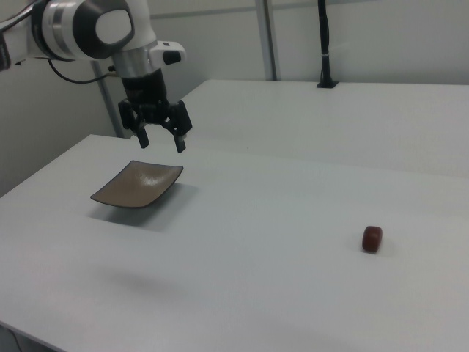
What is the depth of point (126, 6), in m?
0.709
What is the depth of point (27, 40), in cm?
70.7
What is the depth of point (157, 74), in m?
0.813
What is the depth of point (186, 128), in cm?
84.8
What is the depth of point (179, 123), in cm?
83.6
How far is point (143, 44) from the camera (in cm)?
76.3
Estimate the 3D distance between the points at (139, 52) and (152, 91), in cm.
7.5
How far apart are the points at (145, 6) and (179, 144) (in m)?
0.258
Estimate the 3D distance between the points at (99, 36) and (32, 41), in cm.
12.5
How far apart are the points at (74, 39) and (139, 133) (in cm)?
27.4
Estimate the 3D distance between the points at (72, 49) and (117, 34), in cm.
7.1
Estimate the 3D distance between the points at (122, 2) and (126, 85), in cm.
15.3
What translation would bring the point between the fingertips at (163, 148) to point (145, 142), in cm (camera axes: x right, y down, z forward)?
-4.1, -1.3, 1.5
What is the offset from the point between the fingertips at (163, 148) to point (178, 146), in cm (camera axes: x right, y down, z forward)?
3.5, -0.2, -3.9
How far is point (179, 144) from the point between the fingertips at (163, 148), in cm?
5.4
